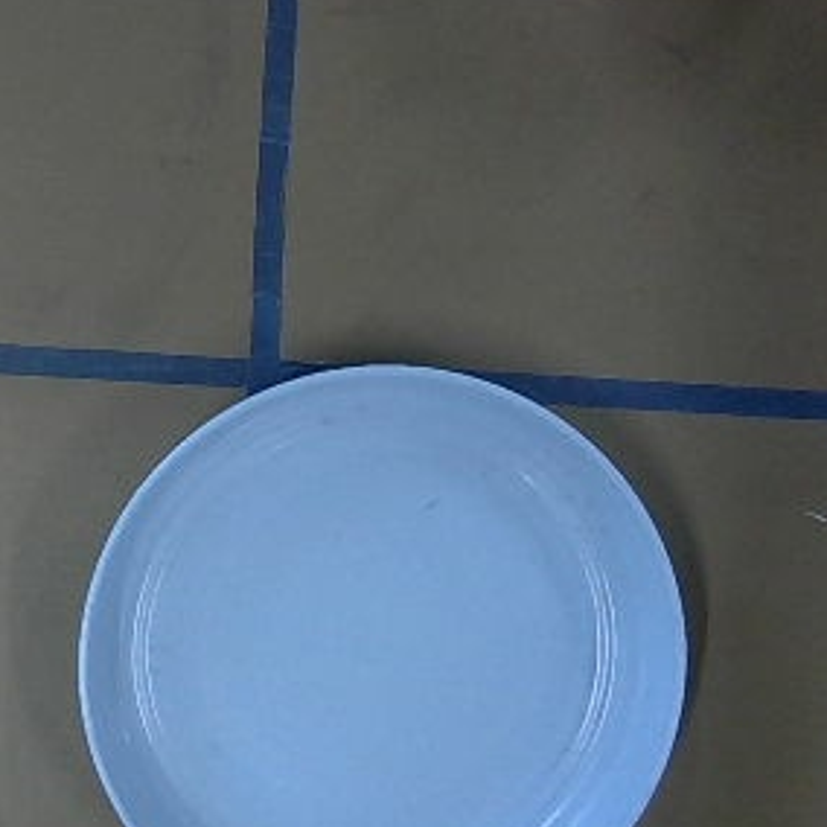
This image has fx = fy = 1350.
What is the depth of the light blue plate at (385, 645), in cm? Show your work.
Physical size ≈ 20.3 cm
Edges: (111, 798), (653, 527)
Apparent size = sqrt((653 - 111)^2 + (798 - 527)^2) = 606 px
Distance from the camera = focal length * physical size / apparent size = 1350 * 20.3 / 606 = 45.2 cm
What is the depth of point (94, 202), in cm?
45.2
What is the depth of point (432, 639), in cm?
46.7
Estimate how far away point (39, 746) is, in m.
0.472
